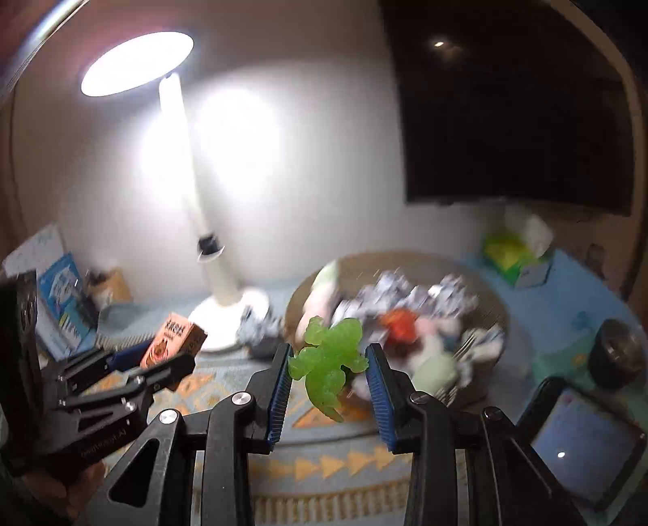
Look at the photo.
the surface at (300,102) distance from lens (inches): 12.6
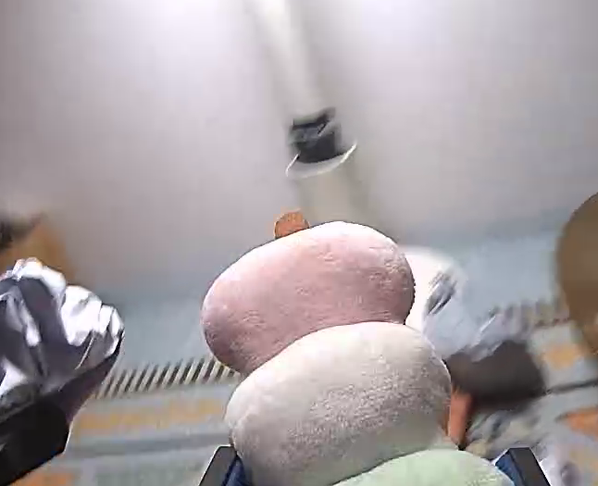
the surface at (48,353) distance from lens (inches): 6.2
